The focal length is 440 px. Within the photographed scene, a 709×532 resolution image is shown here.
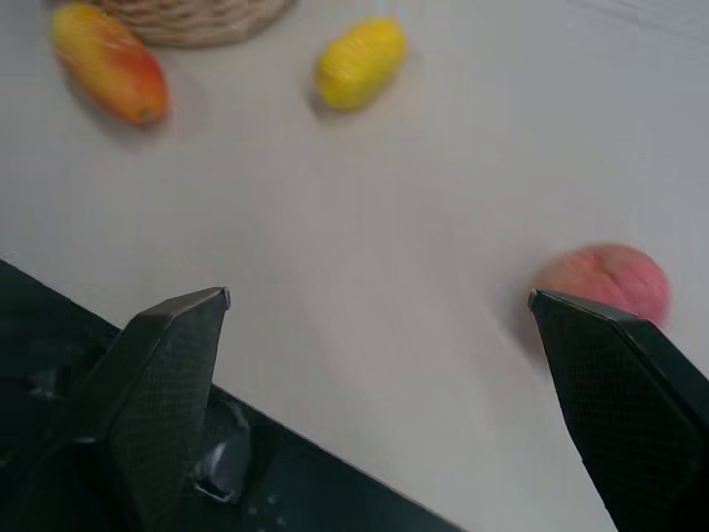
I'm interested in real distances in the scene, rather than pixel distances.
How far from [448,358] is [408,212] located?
99mm

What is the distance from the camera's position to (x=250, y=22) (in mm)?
347

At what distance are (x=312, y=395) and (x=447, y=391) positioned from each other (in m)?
0.078

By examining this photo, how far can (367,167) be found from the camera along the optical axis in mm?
309

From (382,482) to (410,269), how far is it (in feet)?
0.413

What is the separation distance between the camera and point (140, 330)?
2.80 inches

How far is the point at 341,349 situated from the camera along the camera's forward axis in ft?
0.875

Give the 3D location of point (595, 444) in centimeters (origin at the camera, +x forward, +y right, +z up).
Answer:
(7.7, 4.4, -3.2)

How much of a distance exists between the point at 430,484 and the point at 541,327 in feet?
0.555

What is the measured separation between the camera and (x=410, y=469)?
23.9 cm

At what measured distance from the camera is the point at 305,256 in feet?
0.953

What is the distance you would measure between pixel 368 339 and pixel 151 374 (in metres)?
0.209

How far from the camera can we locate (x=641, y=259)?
0.221 meters

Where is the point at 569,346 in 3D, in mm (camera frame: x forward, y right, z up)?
(86, 44, -16)

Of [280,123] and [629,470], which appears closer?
[629,470]

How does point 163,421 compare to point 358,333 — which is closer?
point 163,421

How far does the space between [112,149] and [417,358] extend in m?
0.264

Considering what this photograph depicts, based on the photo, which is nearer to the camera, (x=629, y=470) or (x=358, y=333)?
(x=629, y=470)

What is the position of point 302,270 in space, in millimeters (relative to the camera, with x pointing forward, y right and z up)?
(287, -30, -3)

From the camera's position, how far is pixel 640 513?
0.067 metres

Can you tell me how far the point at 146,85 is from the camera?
0.960 ft
